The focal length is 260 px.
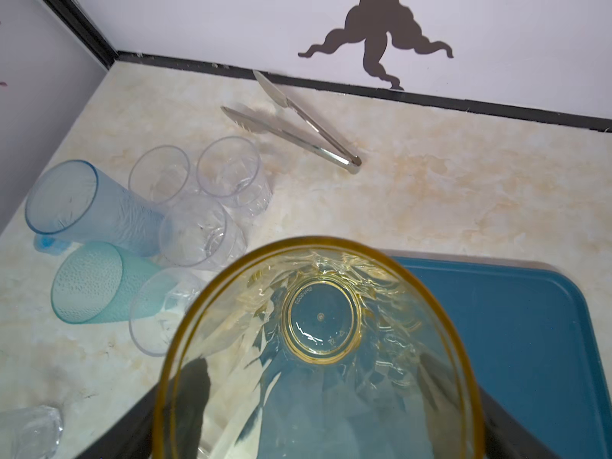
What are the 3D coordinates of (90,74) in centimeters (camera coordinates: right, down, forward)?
(-47.6, -32.2, 57.0)

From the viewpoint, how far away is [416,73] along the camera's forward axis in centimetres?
41.5

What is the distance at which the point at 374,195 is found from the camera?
0.38 metres

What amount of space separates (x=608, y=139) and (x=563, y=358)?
0.30 metres

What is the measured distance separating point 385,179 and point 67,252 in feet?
1.68

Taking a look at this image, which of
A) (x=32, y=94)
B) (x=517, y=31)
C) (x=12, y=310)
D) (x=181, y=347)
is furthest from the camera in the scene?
(x=32, y=94)

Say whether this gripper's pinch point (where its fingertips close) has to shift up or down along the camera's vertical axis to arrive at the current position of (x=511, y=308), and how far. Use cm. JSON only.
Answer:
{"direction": "down", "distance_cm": 4.2}

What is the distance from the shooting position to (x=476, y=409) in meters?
0.07

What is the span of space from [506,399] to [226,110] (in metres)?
0.51

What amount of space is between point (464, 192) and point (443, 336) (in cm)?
34.5

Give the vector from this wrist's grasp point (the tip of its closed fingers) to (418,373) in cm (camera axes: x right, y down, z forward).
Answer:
(3.8, 0.1, -0.4)

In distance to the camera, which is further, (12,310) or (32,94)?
(32,94)

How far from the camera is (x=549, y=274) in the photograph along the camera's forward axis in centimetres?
30.5

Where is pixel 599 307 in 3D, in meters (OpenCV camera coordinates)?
(0.343, 0.085, 0.295)

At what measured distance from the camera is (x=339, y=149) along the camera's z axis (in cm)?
38.7

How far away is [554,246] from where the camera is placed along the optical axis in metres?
0.32

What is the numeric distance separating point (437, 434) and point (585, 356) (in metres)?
0.34

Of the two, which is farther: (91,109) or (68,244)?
(91,109)

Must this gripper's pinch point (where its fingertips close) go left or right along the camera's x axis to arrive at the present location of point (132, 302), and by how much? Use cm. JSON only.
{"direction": "left", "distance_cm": 18.9}

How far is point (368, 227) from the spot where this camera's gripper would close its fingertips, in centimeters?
28.6

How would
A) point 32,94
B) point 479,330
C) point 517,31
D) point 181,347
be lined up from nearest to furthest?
point 181,347 → point 479,330 → point 517,31 → point 32,94

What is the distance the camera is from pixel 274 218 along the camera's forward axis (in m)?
0.39

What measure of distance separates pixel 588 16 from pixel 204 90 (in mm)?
573

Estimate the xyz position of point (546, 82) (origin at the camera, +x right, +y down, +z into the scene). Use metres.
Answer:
(0.362, -0.208, 0.366)

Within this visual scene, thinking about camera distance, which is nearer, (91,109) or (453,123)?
(453,123)

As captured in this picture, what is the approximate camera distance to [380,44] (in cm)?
39.5

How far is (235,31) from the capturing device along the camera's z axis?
0.45m
